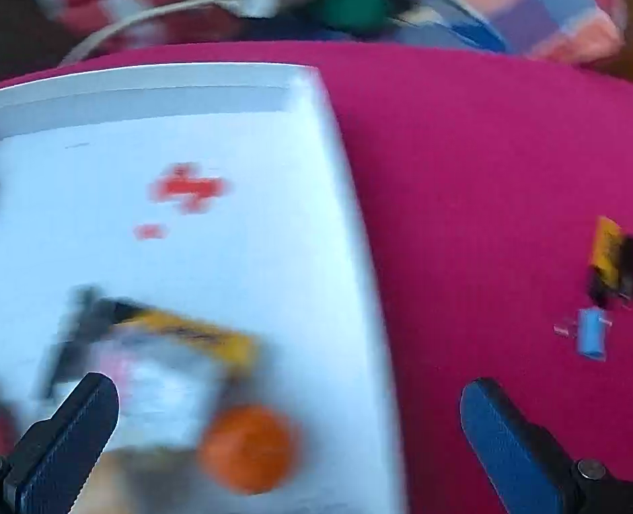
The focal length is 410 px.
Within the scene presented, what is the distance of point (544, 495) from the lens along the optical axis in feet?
0.210

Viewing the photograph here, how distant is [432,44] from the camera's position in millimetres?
402

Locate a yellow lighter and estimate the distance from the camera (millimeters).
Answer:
(200, 336), 192 millimeters

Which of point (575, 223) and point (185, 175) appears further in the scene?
point (575, 223)

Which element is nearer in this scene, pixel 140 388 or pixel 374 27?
pixel 140 388

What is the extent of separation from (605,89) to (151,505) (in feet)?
1.984

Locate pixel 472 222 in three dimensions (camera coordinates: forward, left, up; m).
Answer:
(0.269, -0.107, 0.024)

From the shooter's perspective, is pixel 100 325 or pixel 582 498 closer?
pixel 582 498

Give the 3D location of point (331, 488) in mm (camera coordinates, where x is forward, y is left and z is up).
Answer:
(183, -9, -115)

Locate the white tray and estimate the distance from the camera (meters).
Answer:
(362,299), 0.188 meters

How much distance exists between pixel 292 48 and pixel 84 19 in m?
0.176

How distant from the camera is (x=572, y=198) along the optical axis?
11.96 inches

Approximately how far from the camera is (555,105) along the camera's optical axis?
0.356m

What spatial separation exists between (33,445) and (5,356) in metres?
0.155

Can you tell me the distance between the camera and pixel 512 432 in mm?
82

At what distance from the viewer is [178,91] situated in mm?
241

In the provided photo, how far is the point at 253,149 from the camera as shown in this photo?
25.9cm

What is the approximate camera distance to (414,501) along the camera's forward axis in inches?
7.34

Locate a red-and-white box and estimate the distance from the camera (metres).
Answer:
[160, 393], 0.158 metres

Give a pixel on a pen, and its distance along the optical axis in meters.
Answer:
[69,340], 0.179 meters

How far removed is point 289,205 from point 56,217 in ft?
0.469
